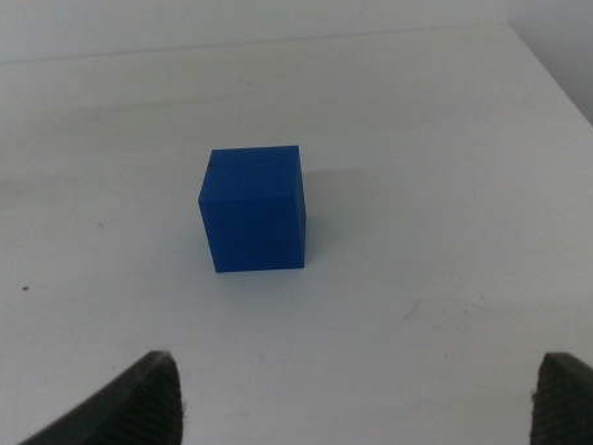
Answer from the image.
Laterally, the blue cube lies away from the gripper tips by four centimetres to the left.
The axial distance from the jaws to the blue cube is nineteen centimetres.
